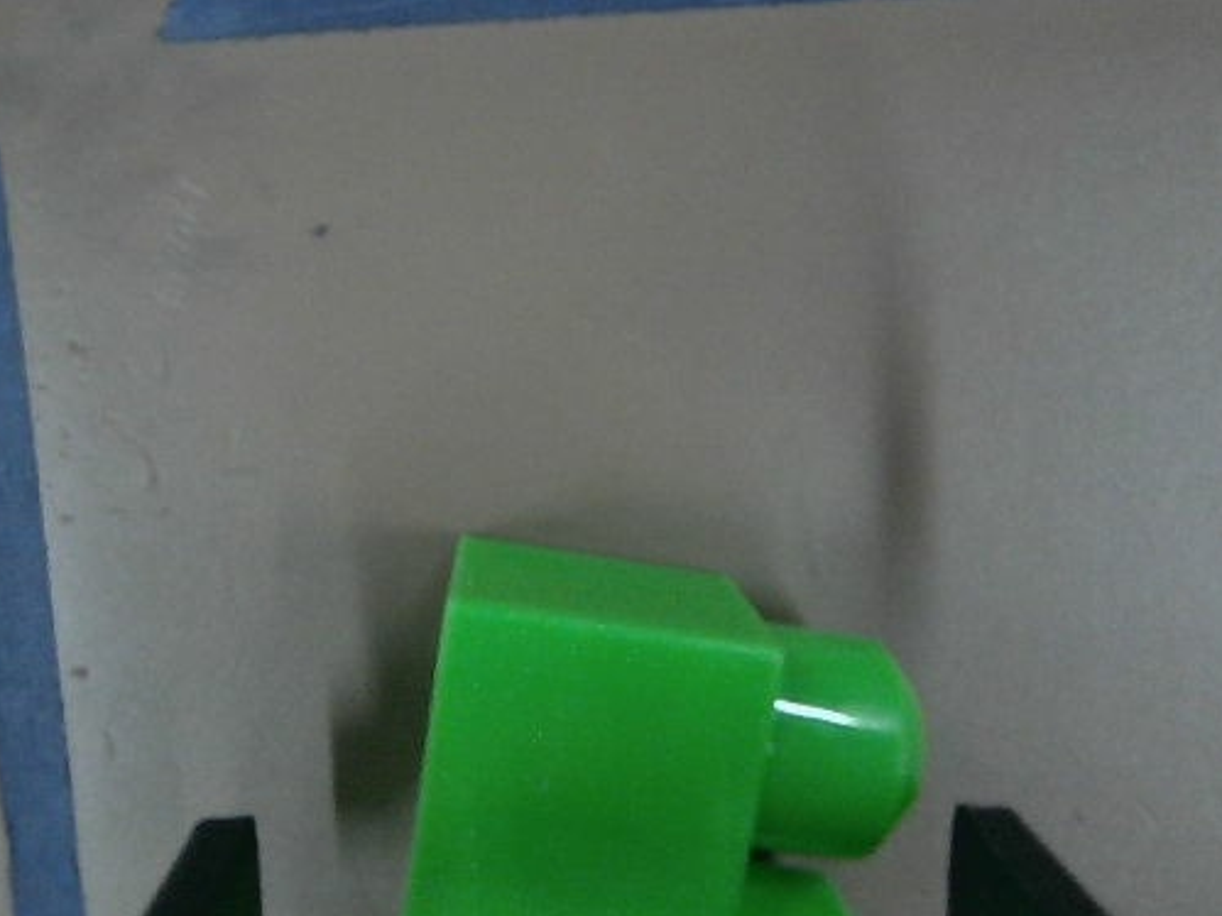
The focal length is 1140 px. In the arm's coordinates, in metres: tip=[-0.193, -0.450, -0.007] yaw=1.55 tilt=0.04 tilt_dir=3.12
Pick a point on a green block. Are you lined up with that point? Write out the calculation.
Green block: pixel (633, 735)
Going straight down, the gripper lands at: (598, 838)
Gap right in the image ≈ 0.001 m
Gap up in the image ≈ 0.026 m
Image right, in the arm's axes = (cos(yaw), sin(yaw)) = (cos(1.55), sin(1.55)) = (0.021, 1.000)
Image up, in the arm's axes = (-sin(yaw), cos(yaw)) = (-1.000, 0.021)
Move = gap right × image right + gap up × image up = 0.001 × (0.021, 1.000) + 0.026 × (-1.000, 0.021) = (-0.026, 0.002) m
Target = tip + move = (-0.193, -0.450) + (-0.026, 0.002) = (-0.219, -0.448) m
Distance to move = √((-0.026)² + 0.002²) = 0.026 m
Lined up (within 0.02 m)? 0.026 ≥ 0.02, so no
